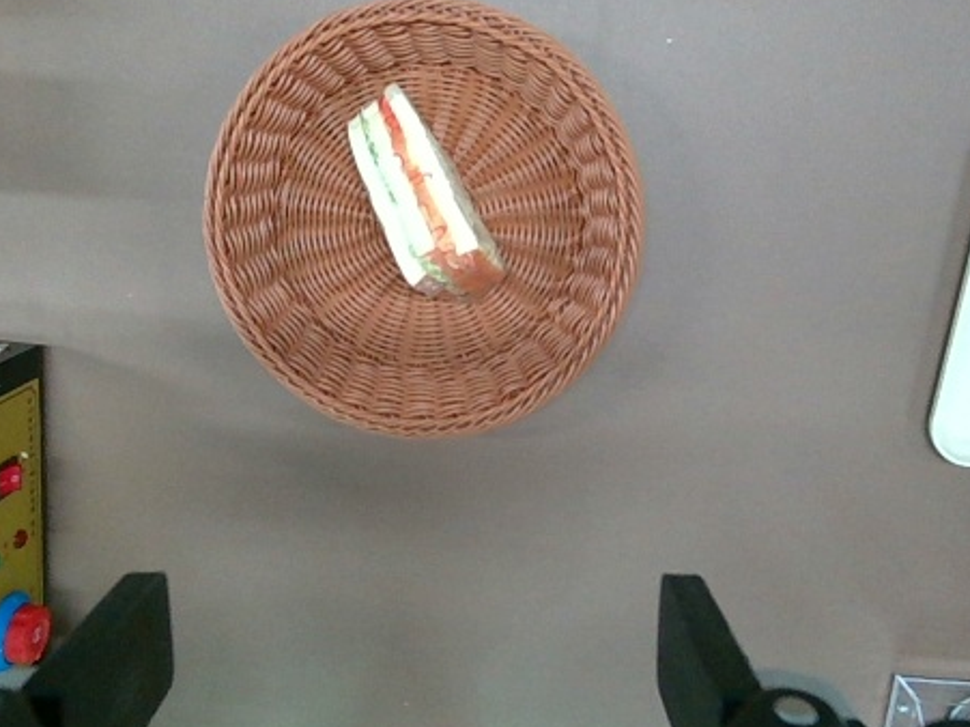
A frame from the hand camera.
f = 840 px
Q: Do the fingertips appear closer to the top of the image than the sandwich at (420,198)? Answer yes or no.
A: No.
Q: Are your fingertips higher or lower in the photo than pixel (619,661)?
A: Higher.
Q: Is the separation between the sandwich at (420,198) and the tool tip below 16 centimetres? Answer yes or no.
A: No.
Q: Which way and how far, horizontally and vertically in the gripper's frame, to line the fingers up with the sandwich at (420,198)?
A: Left by 2.4 centimetres / up by 6.8 centimetres.
